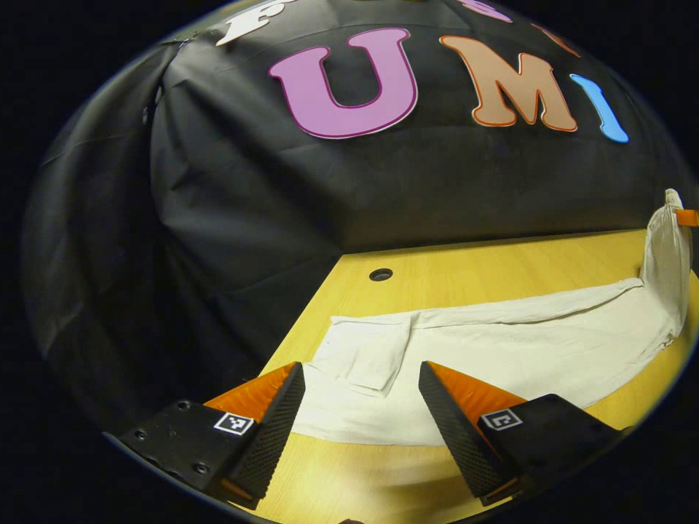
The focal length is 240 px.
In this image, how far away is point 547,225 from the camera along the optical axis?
1.433 ft

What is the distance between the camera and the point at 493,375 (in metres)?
0.185

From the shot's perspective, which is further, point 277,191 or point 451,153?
point 277,191

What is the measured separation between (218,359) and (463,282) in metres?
0.709

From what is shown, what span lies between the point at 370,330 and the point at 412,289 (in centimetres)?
14.2

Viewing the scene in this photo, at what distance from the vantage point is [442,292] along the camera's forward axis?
0.386 metres

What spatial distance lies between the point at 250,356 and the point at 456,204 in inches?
31.46

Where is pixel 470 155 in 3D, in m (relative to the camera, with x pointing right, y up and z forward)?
(0.245, 0.252, 0.386)

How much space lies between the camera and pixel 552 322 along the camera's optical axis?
0.215 meters

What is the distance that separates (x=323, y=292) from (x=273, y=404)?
0.419 meters

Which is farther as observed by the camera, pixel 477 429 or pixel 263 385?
pixel 263 385

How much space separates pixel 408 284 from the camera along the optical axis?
0.446 meters

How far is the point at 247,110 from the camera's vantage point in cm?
38.2

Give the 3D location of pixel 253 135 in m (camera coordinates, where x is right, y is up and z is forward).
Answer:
(-0.220, 0.322, 0.421)

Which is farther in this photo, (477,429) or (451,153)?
(451,153)

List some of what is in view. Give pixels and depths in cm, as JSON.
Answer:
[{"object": "wooden table", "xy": [479, 266], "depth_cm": 43.4}]

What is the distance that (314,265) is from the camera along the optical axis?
646mm

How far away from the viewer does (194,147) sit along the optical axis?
42.0cm
